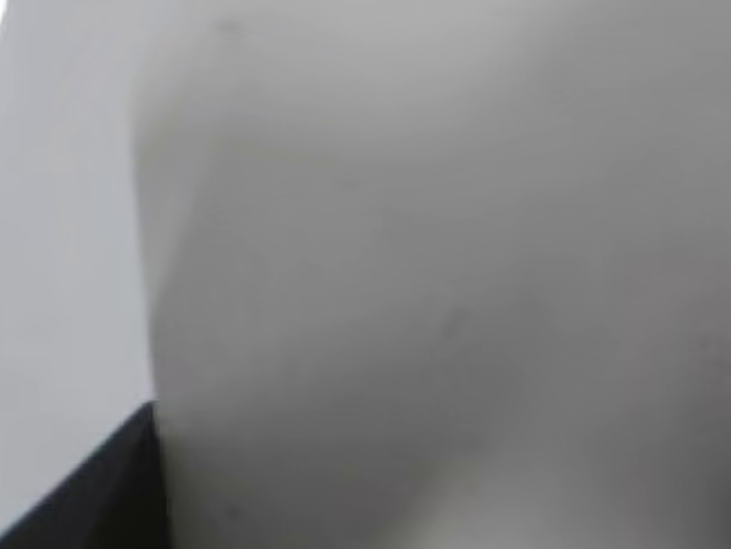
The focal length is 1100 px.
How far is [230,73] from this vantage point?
0.319 ft

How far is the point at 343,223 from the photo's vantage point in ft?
0.33

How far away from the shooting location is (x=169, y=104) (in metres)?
0.10

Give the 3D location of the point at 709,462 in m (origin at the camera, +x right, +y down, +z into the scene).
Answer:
(0.032, 0.018, 0.101)

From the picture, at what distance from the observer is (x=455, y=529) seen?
0.350 feet

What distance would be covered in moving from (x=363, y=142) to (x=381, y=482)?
0.03 meters

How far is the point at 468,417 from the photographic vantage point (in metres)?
0.10

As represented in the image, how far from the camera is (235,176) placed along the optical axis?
0.10 metres

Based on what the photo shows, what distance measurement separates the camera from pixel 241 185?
100 millimetres

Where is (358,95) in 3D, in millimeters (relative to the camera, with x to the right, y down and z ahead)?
(-1, -16, 96)

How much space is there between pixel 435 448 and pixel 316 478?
0.01 metres

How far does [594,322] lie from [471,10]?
0.099ft

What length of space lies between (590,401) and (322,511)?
0.03 meters

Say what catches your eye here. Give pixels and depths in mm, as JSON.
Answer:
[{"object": "eraser", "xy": [484, 307], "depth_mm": 100}]

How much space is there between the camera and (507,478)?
104 mm
